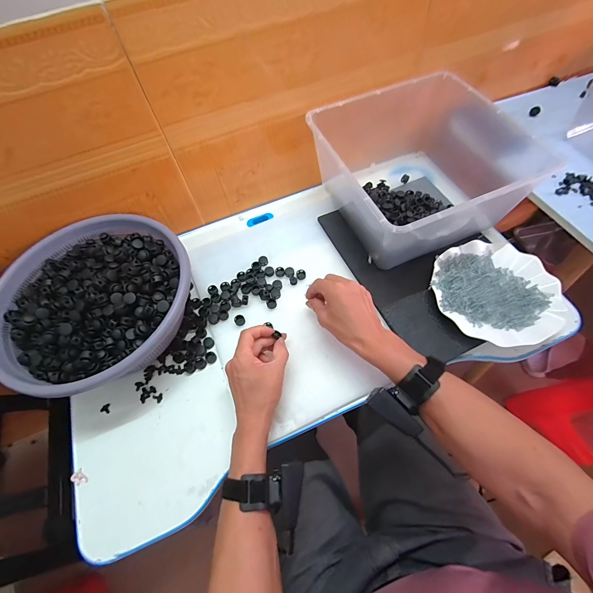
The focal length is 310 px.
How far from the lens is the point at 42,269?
19.54 inches

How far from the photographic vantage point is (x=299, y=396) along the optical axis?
45.8 centimetres

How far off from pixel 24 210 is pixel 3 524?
75.6 cm

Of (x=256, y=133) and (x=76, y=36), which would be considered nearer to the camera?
(x=76, y=36)

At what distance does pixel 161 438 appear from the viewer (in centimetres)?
45.8

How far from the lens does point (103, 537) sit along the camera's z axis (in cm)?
40.1

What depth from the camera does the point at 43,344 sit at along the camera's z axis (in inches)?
16.95

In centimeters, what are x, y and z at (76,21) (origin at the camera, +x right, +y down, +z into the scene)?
(-24.9, -31.1, 35.4)

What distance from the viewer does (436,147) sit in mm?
666

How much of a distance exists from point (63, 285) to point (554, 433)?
1.280 metres

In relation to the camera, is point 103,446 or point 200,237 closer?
point 103,446

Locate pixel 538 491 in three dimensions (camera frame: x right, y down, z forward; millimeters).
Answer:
(234, 188, 302)

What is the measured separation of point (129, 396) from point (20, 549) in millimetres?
621

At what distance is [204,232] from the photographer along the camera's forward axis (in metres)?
0.636

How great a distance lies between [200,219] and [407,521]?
2.125 feet

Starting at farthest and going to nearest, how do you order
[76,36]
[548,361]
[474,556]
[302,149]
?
[548,361], [302,149], [474,556], [76,36]

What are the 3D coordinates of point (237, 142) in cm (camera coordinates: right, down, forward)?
(-10.3, -26.8, 54.4)

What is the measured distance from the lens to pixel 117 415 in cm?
47.4

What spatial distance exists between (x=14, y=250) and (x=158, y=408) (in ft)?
1.263

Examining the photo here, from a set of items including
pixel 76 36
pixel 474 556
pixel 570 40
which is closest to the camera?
pixel 76 36

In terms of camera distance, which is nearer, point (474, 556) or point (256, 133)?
point (474, 556)

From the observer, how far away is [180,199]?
0.584m

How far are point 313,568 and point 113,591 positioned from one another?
0.770m
